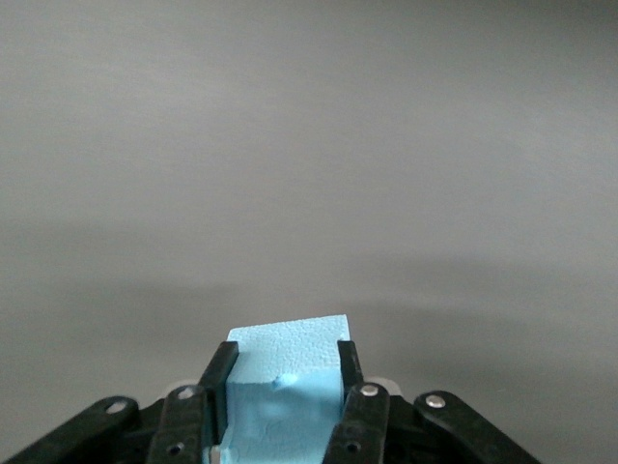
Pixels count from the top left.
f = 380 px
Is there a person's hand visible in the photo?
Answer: No, there is no hand in view.
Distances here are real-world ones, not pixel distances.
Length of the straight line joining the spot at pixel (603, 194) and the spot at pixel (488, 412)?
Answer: It comes to 24.4 centimeters.
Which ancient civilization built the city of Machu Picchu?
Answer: The Inca
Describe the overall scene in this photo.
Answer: A black two-fingered gripper holds a light blue block with a slightly textured surface at the bottom of the view. Behind it is a plain grey surface with soft, blurry shadows and nothing else on it.
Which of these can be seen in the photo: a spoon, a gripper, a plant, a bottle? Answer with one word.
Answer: Gripper
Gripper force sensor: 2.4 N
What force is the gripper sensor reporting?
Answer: 2.4 N
